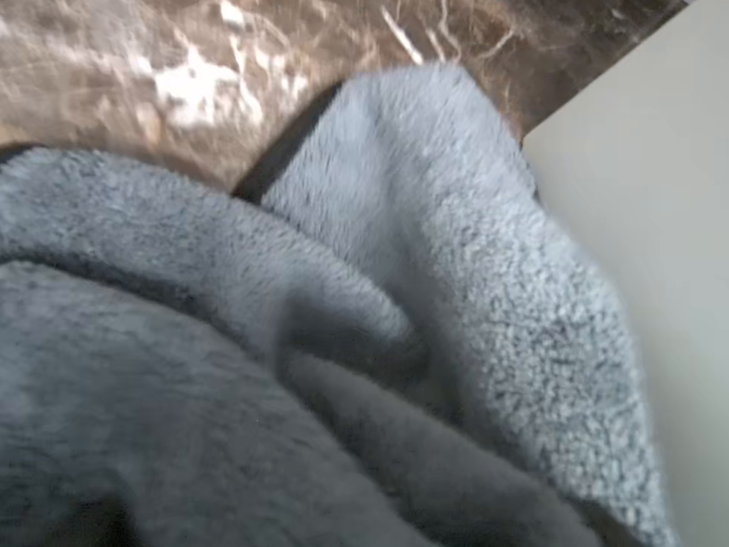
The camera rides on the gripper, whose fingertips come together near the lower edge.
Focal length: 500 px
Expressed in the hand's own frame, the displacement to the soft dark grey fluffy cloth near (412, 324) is 0.7 in to the right, 0.3 in up and 1.9 in forward.
